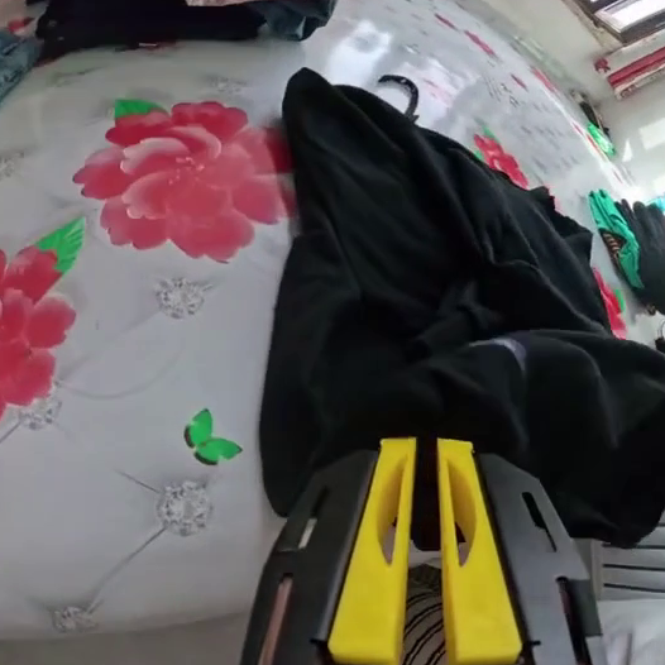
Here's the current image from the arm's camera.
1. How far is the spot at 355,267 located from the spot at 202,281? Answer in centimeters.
My estimate is 11.1 cm.
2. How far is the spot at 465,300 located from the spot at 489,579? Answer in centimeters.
My estimate is 26.2 cm.
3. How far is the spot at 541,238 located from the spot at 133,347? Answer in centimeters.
My estimate is 46.7 cm.
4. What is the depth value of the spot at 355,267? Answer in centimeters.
Around 27.8 cm.
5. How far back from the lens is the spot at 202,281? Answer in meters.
I'd say 0.256 m.
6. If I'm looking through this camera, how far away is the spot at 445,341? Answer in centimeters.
It's roughly 26.3 cm from the lens.
